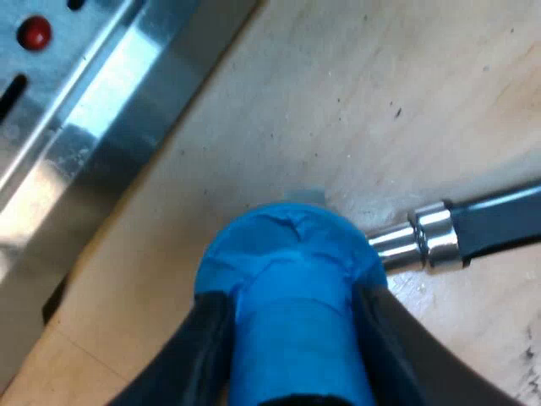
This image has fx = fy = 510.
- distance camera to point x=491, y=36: 20.4 cm.
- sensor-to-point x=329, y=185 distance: 20.4 cm.
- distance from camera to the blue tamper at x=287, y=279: 11.1 cm.
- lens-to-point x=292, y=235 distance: 12.4 cm.
